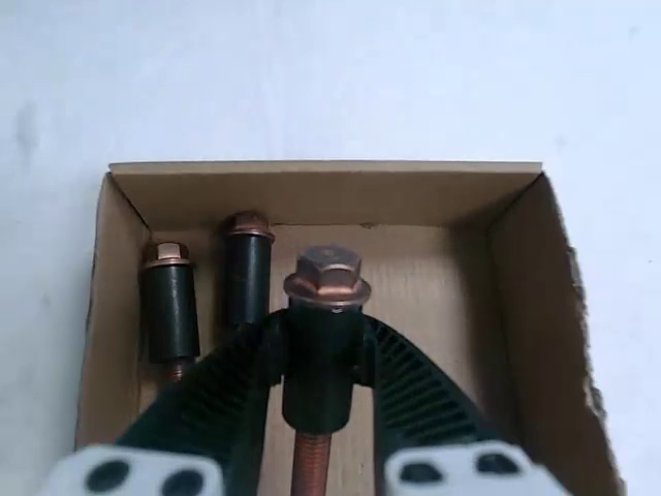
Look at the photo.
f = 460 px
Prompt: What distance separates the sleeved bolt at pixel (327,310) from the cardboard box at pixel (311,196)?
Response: Roughly 0.073 meters

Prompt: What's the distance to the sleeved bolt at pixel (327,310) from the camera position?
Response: Roughly 0.113 meters

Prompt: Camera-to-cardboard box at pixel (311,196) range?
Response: Roughly 0.177 meters

